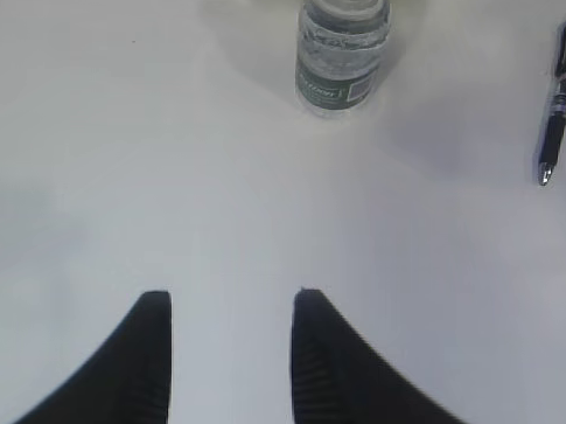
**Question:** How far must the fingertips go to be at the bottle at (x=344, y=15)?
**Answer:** My estimate: 25.3 cm.

